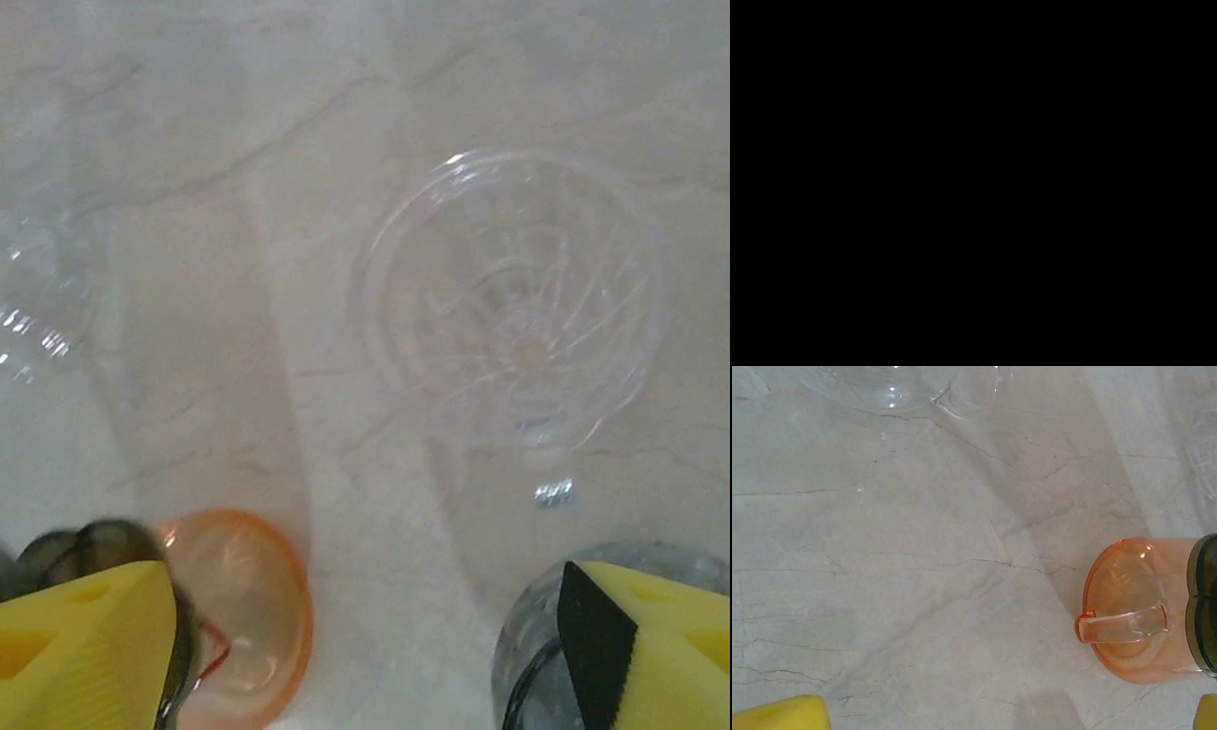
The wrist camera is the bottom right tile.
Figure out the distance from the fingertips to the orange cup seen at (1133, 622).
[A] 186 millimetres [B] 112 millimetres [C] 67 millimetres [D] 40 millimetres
[B]
